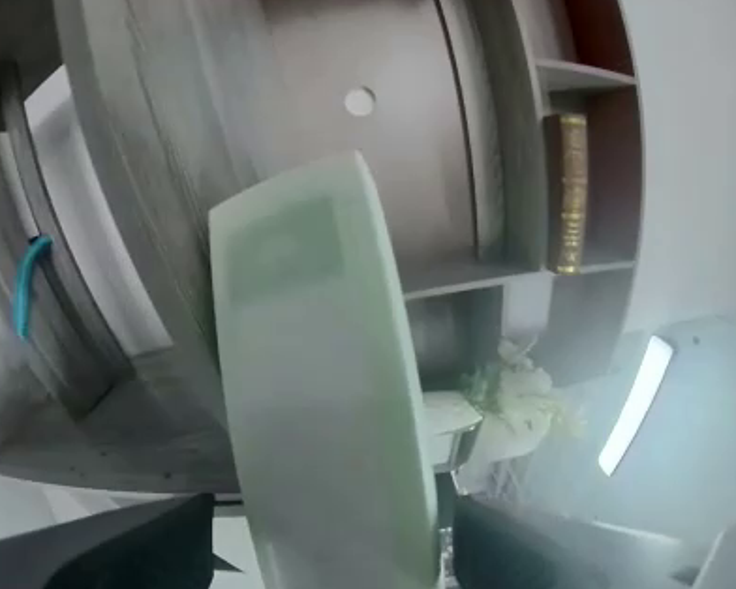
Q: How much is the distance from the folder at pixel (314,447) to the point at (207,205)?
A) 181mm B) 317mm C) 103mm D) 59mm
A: C) 103mm
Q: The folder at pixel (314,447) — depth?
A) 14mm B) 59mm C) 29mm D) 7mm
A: B) 59mm
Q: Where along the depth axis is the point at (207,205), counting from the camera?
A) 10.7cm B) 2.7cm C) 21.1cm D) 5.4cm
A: A) 10.7cm
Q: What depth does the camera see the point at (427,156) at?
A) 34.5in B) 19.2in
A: B) 19.2in
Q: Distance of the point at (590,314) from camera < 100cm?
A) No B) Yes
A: B) Yes
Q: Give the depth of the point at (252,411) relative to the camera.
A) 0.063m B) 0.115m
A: A) 0.063m
